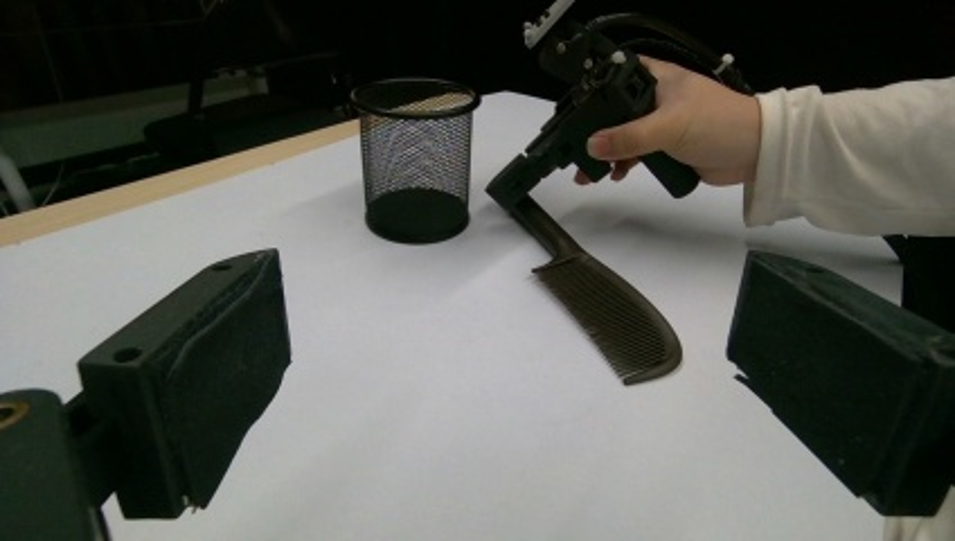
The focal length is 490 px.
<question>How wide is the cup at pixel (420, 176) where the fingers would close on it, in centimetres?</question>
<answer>7cm.</answer>
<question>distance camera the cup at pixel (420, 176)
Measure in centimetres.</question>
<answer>34cm.</answer>
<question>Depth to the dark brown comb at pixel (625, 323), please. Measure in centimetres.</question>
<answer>30cm.</answer>
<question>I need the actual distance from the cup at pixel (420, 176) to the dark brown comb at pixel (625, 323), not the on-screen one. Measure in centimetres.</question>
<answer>17cm.</answer>
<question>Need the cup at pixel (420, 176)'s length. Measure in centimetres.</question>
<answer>13cm.</answer>
